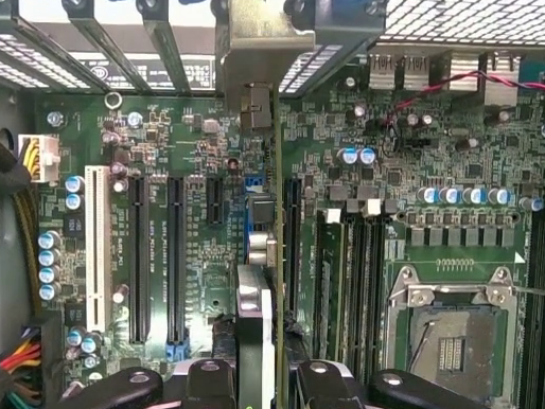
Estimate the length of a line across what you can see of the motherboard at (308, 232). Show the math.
Actual span ≈ 27.5 cm
Edge pixels: (40, 213), (531, 248)
Span in pixels = √((531 - 40)² + (248 - 213)²) = 492 px
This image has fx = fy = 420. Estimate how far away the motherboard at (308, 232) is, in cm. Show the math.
Distance from the camera = focal length · actual span / span in pixels = 420 · 27.5 / 492 = 23.5 cm
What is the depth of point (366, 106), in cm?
22.5
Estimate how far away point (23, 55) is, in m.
0.150
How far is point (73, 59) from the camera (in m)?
0.158
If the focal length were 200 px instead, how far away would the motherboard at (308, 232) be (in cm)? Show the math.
Distance from the camera = focal length · actual span / span in pixels = 200 · 27.5 / 492 = 11.2 cm
